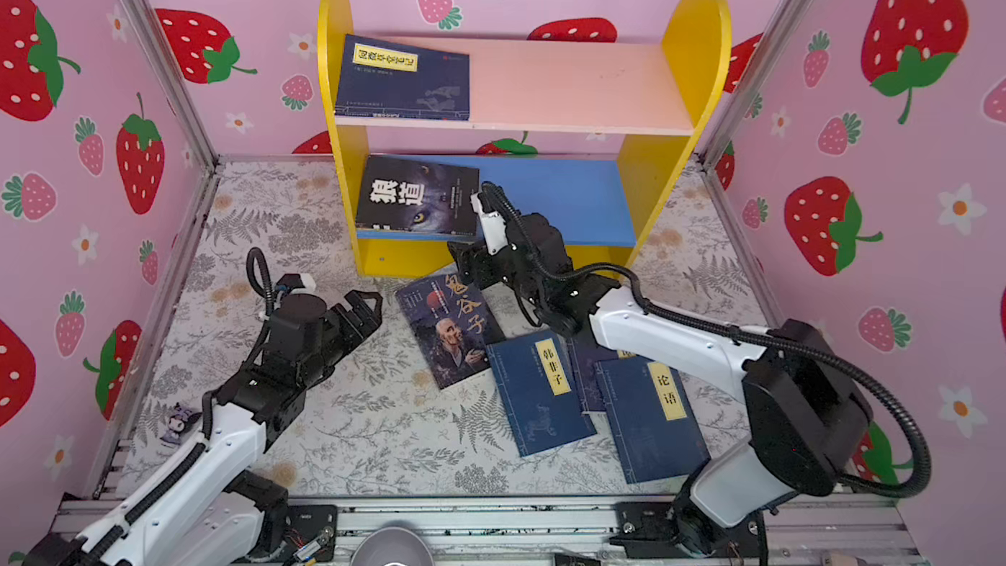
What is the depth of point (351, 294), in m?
0.759
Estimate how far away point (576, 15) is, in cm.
102.1
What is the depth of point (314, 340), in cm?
65.1
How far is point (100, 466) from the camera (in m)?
0.862
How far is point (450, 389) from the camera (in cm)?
88.7
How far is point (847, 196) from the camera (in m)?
0.865
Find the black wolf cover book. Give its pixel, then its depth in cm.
(395, 195), 94.1 cm
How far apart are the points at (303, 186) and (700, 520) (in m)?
0.939
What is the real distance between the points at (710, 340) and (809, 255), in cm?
61.5
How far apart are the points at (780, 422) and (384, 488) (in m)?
0.564
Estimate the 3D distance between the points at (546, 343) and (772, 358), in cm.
46.1
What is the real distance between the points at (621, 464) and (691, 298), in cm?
36.0
